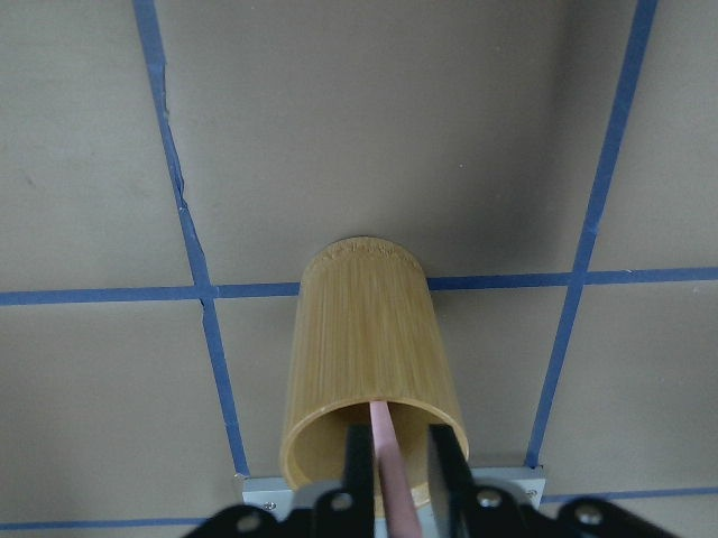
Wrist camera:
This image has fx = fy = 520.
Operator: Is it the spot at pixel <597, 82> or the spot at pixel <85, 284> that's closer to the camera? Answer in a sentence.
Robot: Checking the spot at pixel <597, 82> against the spot at pixel <85, 284>, the one with less depth is the spot at pixel <597, 82>.
